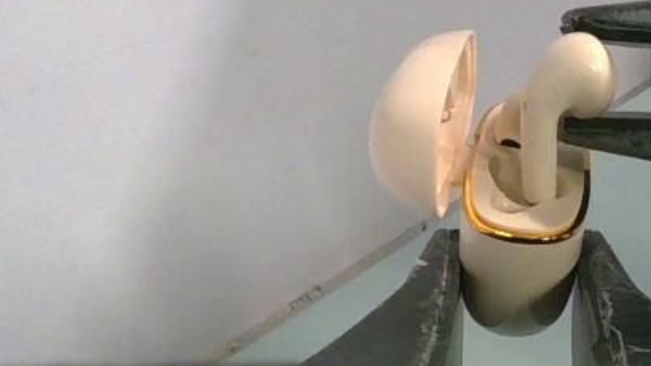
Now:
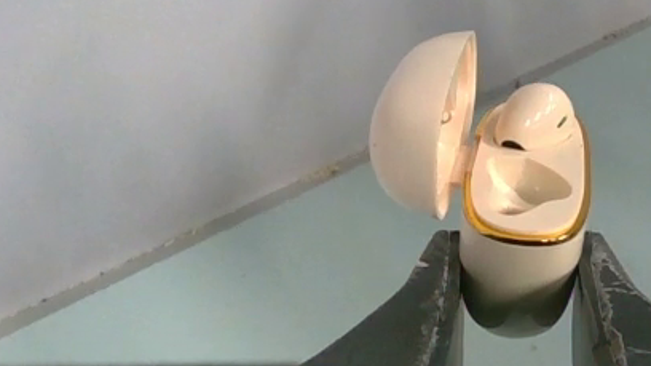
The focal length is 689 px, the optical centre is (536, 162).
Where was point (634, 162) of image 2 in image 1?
hidden
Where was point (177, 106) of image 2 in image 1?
[40, 309]
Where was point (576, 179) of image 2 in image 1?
moved
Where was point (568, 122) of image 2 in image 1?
moved
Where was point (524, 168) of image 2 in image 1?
moved
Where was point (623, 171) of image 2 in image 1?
hidden
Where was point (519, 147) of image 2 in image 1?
moved
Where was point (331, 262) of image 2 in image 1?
out of view
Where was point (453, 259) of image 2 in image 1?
on the gripper
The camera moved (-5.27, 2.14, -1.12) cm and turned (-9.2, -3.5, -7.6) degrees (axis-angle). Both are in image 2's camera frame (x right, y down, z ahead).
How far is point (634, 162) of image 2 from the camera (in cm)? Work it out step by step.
Match in image 1: hidden, so can't triangulate
Depth ~ 62.9 cm
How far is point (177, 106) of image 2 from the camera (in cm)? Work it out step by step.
Match in image 1: (40, 309)
Lens distortion: too large to triangulate
Depth ~ 51.7 cm
